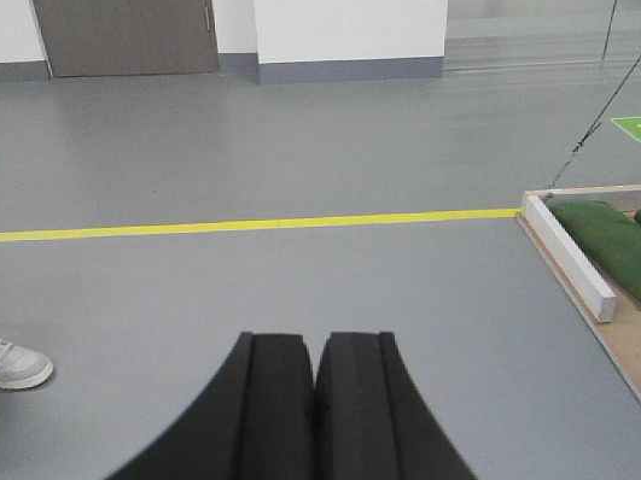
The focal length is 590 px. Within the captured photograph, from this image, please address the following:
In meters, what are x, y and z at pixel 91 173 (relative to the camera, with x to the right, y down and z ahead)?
(-0.863, -0.253, 2.261)

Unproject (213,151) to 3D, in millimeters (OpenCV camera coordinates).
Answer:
(-428, -354, 2384)

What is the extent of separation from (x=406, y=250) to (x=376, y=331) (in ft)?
1.33

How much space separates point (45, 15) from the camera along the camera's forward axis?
308.9 centimetres

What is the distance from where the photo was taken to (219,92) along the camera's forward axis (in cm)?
299.8

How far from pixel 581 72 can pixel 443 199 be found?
1533 millimetres

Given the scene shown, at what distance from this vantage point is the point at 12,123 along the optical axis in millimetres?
2726

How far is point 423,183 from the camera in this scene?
208.2cm

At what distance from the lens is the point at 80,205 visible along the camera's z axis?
2044 mm

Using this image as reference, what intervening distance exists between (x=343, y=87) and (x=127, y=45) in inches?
46.98

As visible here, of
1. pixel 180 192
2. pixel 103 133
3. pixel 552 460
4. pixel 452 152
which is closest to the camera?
pixel 552 460

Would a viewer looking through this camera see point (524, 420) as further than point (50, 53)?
No

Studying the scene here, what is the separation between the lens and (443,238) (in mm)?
1782

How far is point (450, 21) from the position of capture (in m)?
3.05

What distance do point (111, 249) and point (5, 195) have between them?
0.61 meters

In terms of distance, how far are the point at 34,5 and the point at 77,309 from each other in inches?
86.95

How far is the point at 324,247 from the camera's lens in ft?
5.77

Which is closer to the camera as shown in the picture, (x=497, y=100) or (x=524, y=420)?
(x=524, y=420)

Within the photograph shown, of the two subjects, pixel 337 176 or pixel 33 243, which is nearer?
pixel 33 243

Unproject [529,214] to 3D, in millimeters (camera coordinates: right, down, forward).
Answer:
(624, -78, 1800)

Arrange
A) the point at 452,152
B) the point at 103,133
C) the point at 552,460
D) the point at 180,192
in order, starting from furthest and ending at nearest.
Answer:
the point at 103,133 → the point at 452,152 → the point at 180,192 → the point at 552,460

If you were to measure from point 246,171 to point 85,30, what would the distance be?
62.09 inches

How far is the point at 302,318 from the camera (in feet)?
4.89
